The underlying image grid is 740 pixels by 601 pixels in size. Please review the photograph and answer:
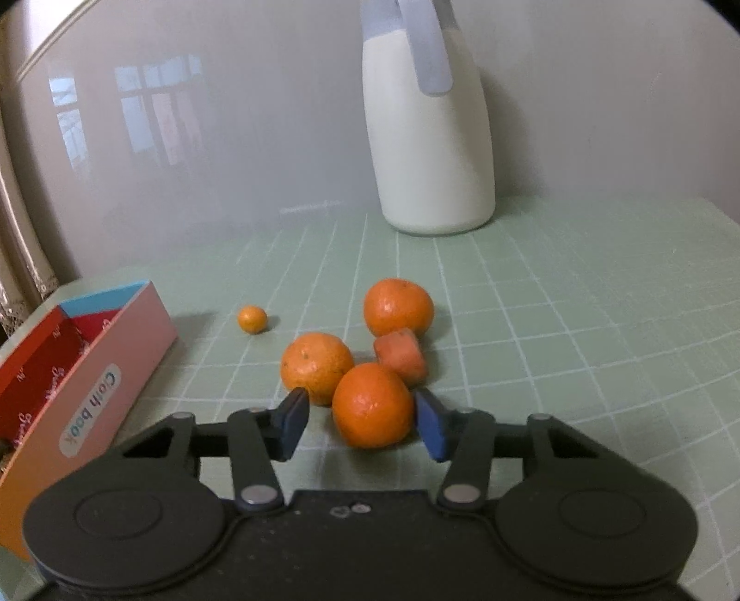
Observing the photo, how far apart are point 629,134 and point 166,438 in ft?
1.924

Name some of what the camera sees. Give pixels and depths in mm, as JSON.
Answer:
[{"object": "tiny orange fruit", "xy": [252, 319], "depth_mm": 250}, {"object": "box", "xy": [93, 398], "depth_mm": 169}, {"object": "white thermos jug", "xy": [428, 139], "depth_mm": 281}]

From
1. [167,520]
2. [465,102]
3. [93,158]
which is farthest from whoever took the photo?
[93,158]

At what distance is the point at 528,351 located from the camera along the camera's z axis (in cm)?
19.1

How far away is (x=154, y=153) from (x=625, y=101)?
718 millimetres

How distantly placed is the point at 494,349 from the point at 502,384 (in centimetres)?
2.9

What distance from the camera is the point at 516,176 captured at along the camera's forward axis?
40.8 centimetres

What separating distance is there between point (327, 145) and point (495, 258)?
274 mm

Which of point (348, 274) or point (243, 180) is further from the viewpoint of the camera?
point (243, 180)

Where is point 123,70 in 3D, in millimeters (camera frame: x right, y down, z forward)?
(-394, -401, 344)

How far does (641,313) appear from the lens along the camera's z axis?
18.9 centimetres

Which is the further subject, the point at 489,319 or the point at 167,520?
the point at 489,319

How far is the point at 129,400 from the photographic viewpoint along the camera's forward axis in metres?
0.205

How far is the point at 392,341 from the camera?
0.177 m

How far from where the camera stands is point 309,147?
41.9 centimetres

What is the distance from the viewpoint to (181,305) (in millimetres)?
329

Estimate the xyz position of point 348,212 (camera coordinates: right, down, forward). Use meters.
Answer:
(-0.024, -0.141, 0.453)

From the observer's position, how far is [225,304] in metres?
0.309
